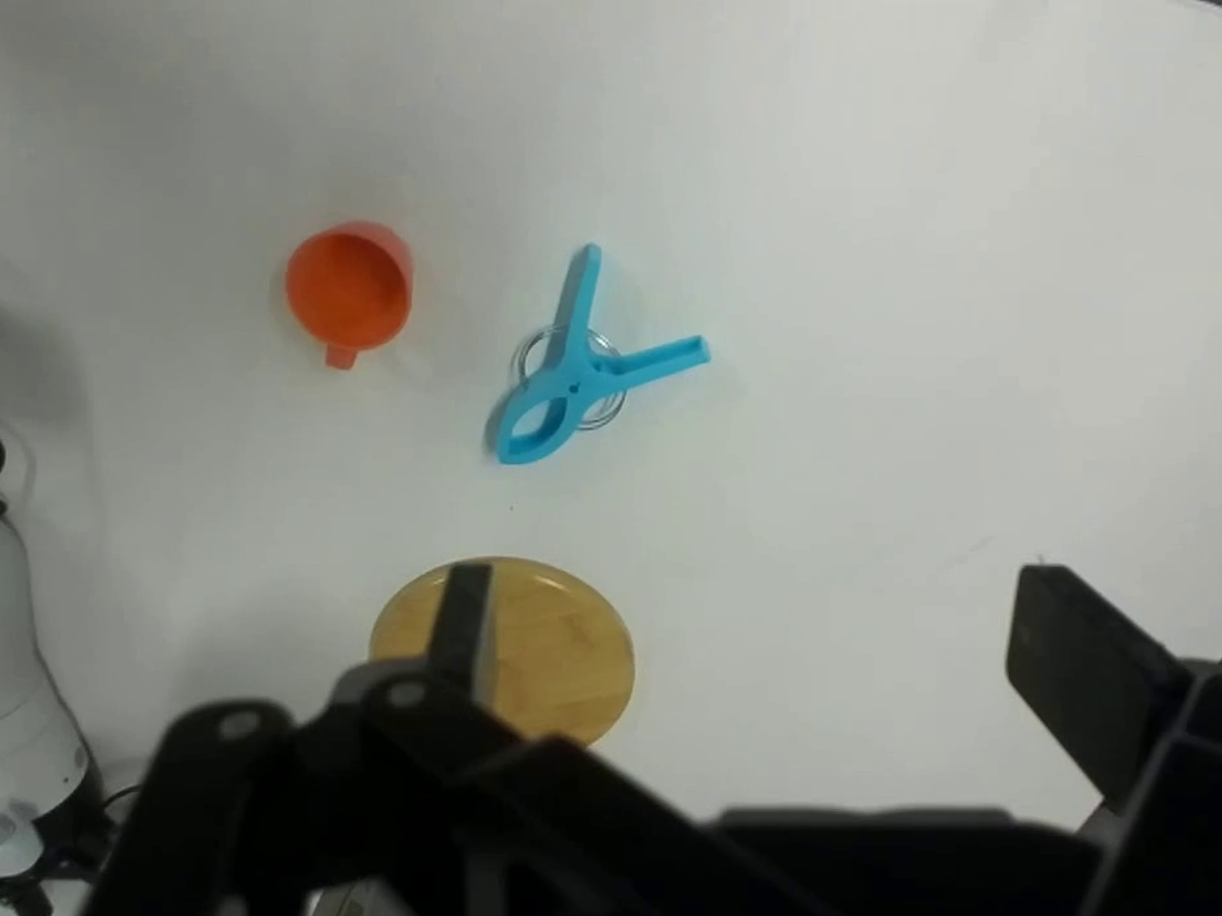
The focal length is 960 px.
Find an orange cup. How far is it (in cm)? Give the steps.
Pixel: (353, 263)
Opposite edges: (300, 323), (408, 250)
Span in the image = √((408 − 300)² + (323 − 250)²) = 130 px
Real span ≈ 6.1 cm
Distance = focal length × real span / span in the image = 960 × 6.1 / 130 = 45.0 cm
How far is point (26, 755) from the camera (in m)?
0.581
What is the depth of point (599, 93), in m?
0.429
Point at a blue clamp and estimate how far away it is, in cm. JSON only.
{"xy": [586, 376], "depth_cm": 47.9}
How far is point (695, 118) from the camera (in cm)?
43.2
